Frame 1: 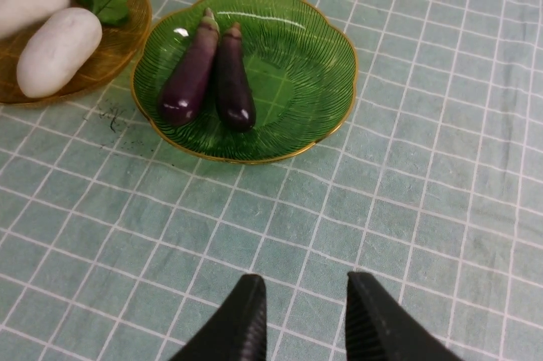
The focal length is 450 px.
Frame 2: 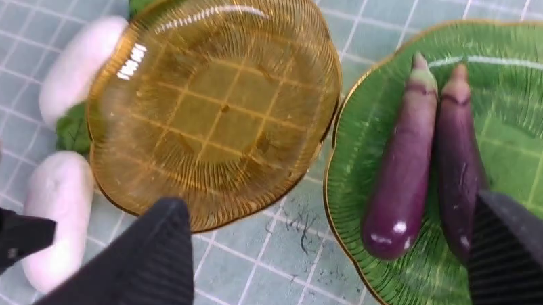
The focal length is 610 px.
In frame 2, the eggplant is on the right.
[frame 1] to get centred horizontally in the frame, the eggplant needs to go right.
